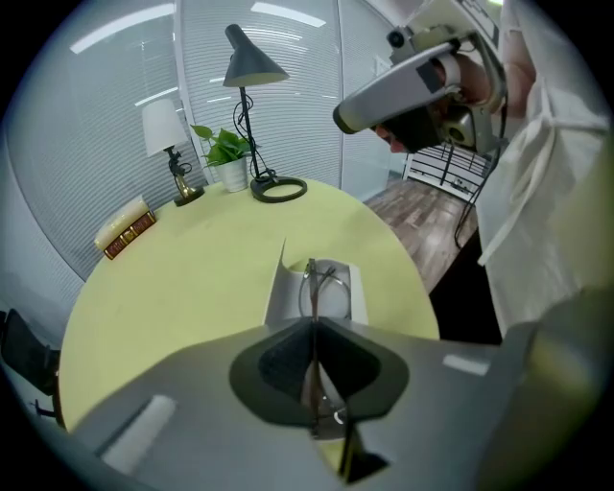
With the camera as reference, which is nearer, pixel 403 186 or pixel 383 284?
pixel 383 284

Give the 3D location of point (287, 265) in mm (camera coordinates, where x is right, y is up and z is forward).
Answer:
(-31, -28, 202)

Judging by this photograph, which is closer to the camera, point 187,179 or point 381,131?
point 381,131

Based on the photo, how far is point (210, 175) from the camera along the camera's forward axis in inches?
25.45

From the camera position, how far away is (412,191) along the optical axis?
2.018m

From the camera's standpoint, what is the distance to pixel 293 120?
77.7 centimetres

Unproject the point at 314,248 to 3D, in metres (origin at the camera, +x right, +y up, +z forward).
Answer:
(0.008, -0.006, 0.221)

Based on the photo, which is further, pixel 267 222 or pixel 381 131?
pixel 267 222

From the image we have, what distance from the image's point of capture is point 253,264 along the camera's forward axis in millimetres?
206

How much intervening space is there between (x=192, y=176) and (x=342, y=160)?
1.201 meters

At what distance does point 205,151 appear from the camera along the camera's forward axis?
0.577 meters

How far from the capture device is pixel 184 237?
0.275 m

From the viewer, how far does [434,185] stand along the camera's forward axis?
2.173 m

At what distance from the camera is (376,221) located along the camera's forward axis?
264mm

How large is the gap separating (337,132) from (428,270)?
4.466ft

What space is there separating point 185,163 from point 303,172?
0.822 metres

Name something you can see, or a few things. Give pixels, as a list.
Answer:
- case (275, 298)

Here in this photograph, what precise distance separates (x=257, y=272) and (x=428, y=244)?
154.3cm
